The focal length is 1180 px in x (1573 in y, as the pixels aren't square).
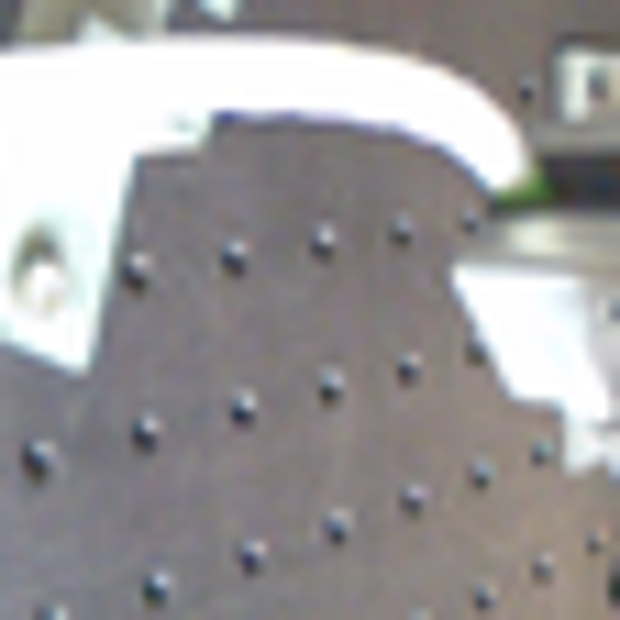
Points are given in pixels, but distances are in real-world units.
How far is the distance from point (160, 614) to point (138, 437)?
28mm

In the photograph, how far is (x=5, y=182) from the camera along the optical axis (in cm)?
21.2

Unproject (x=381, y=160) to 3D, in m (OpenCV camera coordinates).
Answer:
(0.017, -0.026, 0.277)

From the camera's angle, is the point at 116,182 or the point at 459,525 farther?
the point at 459,525

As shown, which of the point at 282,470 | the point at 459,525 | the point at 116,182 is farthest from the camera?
the point at 459,525

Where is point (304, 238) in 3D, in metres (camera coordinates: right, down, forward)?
(-0.001, -0.012, 0.263)

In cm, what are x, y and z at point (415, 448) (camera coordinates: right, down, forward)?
(2.6, 2.5, 28.6)

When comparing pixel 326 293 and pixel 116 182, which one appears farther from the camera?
pixel 326 293

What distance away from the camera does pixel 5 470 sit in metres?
0.217

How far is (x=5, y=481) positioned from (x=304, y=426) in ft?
0.241

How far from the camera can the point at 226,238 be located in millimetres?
249

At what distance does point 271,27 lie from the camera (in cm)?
25.5

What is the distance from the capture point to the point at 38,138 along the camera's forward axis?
0.215 meters

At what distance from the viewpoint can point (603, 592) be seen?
1.107 feet

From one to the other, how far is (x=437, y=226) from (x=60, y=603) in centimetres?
11.8

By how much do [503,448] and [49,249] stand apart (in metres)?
0.139

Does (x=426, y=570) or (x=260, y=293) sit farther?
(x=426, y=570)

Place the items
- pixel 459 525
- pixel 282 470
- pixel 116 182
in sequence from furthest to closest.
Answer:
1. pixel 459 525
2. pixel 282 470
3. pixel 116 182

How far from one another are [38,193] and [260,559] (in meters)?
0.081

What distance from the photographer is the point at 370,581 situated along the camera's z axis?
27.7 cm

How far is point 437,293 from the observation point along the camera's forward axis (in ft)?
0.952

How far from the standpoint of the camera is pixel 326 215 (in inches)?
10.48

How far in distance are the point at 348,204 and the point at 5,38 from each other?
0.293 ft
